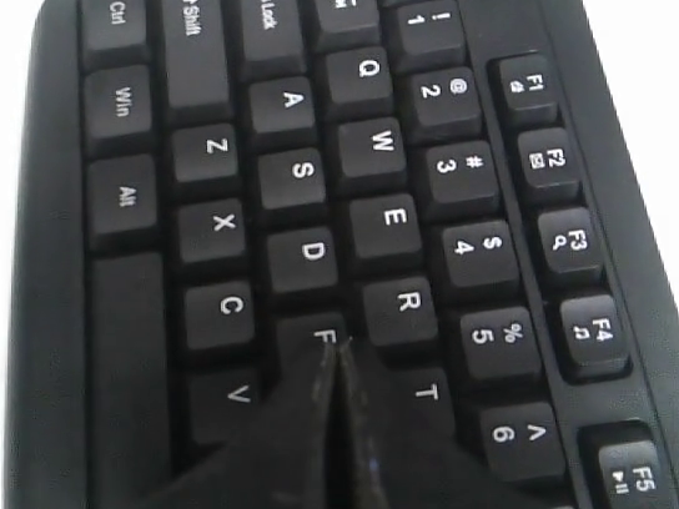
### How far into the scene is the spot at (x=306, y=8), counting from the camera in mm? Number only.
150

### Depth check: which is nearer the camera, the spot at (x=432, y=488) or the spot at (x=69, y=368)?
spot at (x=432, y=488)

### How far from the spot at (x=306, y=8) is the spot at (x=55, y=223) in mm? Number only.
79

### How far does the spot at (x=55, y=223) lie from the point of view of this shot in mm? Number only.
141

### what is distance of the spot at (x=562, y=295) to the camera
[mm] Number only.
129

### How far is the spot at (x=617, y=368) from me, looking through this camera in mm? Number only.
126

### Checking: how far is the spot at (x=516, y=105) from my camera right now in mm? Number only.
140

